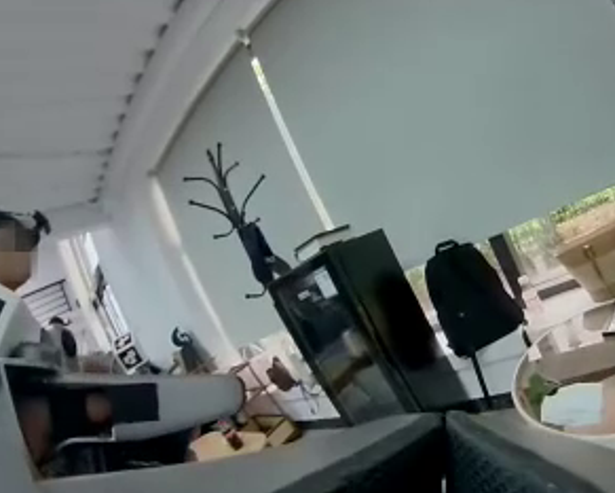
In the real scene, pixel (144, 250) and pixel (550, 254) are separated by 376 centimeters, point to point.
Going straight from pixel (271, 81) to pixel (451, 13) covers 123 centimeters.
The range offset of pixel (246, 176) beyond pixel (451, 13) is 123 centimeters.
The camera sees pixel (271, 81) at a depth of 211 centimeters.
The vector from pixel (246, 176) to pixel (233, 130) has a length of 36 centimeters.
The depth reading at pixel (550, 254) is 129 centimeters.
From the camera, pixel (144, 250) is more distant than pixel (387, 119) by 203 centimeters.
